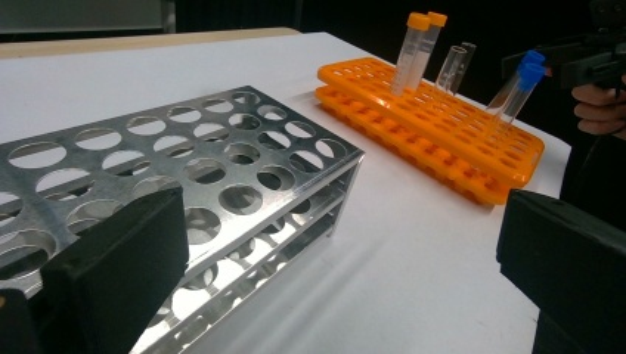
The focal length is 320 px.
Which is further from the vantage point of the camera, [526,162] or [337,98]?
[337,98]

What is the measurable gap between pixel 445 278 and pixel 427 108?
19.1 cm

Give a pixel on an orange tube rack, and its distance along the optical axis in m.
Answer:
(443, 133), 0.306 m

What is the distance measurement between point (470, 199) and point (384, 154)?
0.096 metres

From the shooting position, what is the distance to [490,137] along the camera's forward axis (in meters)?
0.327

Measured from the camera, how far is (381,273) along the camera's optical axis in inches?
8.67

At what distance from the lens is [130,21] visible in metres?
1.590

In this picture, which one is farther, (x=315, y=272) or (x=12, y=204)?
(x=315, y=272)

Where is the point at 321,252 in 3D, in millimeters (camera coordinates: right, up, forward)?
(5, -52, 220)

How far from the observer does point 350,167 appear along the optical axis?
0.198 metres

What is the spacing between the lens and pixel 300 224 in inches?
7.01

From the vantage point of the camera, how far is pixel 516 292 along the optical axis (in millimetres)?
236

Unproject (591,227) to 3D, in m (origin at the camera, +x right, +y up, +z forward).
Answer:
(0.056, -0.010, 0.064)

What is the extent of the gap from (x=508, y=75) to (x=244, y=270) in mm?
397

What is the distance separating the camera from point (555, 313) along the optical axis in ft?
0.229

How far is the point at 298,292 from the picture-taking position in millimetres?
193

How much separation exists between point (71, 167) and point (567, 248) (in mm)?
165

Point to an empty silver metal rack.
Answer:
[176,180]

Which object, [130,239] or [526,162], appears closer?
[130,239]
